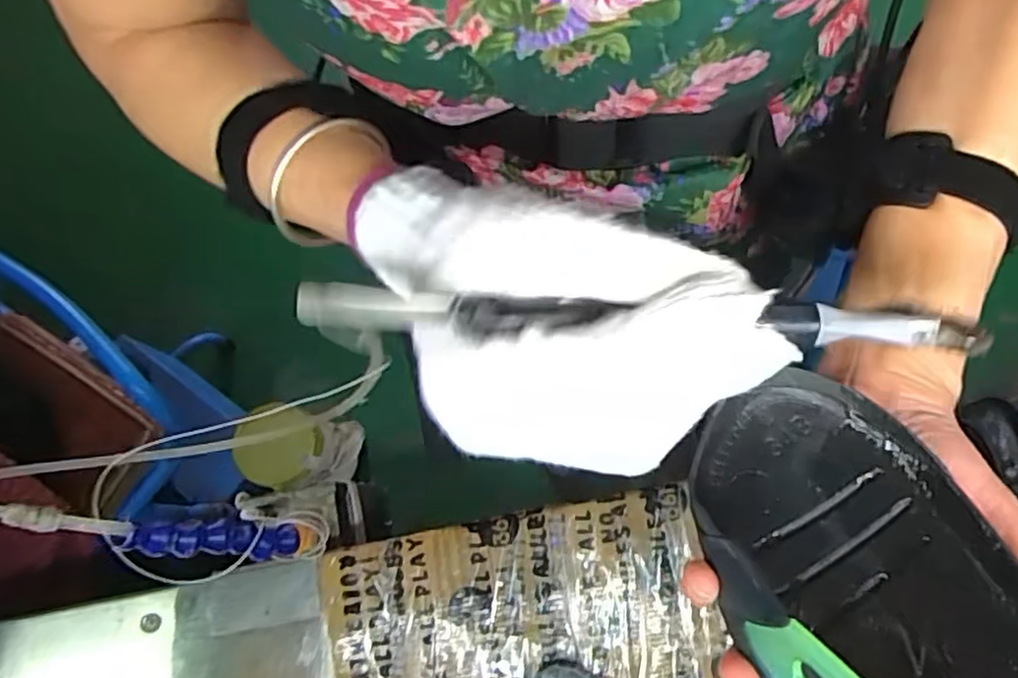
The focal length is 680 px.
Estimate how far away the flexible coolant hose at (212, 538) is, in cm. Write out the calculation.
Edges: (115, 537), (314, 542)
Actual size: about 14.8 cm
Apparent size = sqrt((314 - 115)^2 + (542 - 537)^2) = 199 px
Depth = focal length * actual size / apparent size = 680 * 14.8 / 199 = 50.6 cm
